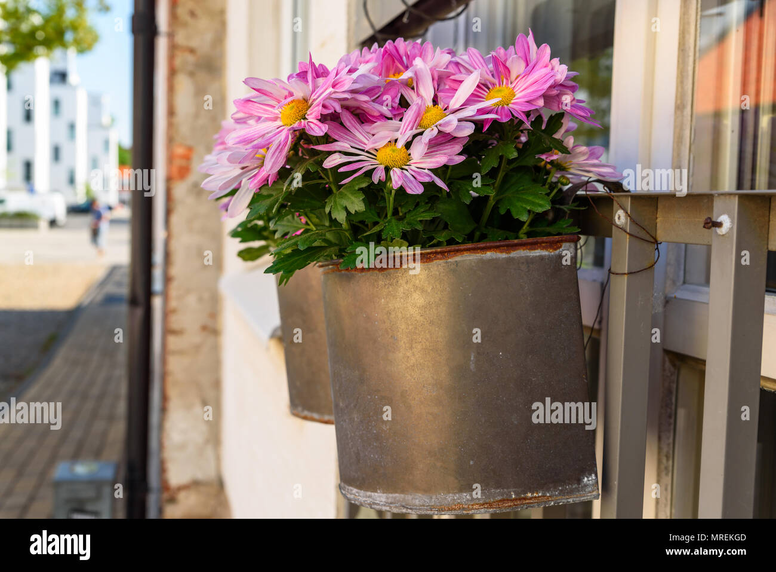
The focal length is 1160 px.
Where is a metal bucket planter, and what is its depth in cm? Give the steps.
Position in the image: (457, 381)
Endpoints: (450, 511), (471, 245)
Apparent span = √((471 - 450)² + (511 - 245)²) = 267 px
Real span ≈ 20.5 cm
Distance from the camera = focal length × real span / apparent span = 1160 × 20.5 / 267 = 89.1 cm
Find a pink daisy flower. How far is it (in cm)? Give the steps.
Position in the image: (390, 156)
Endpoints: (314, 145), (460, 161)
Apparent span = √((460 - 314)² + (161 - 145)²) = 147 px
Real span ≈ 11.1 cm
Distance from the camera = focal length × real span / apparent span = 1160 × 11.1 / 147 = 87.6 cm
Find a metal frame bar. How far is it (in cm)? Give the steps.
Position in the image: (628, 363)
Endpoints: (619, 517), (636, 199)
Apparent span = √((636 - 619)² + (517 - 199)²) = 318 px
Real span ≈ 25.3 cm
Distance from the camera = focal length × real span / apparent span = 1160 × 25.3 / 318 = 92.3 cm
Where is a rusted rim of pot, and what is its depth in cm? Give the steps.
Position in the image: (471, 248)
Endpoints: (322, 267), (578, 237)
Apparent span = √((578 - 322)² + (267 - 237)²) = 258 px
Real span ≈ 19.6 cm
Distance from the camera = focal length × real span / apparent span = 1160 × 19.6 / 258 = 88.1 cm
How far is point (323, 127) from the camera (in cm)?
87.4
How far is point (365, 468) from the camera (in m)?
0.953
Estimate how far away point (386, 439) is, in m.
0.932
